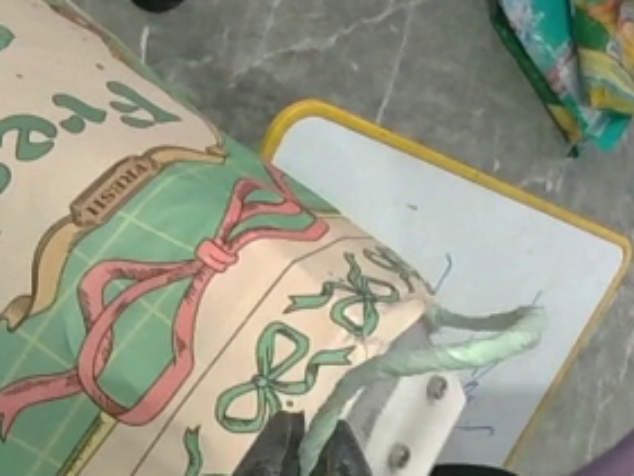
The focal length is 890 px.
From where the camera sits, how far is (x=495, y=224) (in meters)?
0.48

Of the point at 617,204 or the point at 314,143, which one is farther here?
the point at 617,204

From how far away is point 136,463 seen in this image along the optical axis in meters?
0.20

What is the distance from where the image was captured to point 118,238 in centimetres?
21.6

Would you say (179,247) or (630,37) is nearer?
(179,247)

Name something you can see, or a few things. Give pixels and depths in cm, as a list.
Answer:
- wood-framed whiteboard [502, 244]: 48.8 cm

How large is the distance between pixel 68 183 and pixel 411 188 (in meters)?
0.23

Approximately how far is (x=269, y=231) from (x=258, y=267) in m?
0.01

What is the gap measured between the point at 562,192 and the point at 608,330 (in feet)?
0.46

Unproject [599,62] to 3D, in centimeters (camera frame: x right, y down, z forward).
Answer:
(21.9, -13.6, 69.3)

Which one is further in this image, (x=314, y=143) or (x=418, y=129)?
(x=418, y=129)

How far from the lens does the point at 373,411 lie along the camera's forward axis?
189 millimetres

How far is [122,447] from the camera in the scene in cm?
20.3

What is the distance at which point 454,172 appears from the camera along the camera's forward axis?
443 mm

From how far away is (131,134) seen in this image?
23.7 cm

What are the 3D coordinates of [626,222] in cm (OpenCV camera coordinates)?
(30.1, -1.5, 85.4)

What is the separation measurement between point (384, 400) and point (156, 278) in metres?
0.06

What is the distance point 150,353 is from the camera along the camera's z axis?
0.680 ft
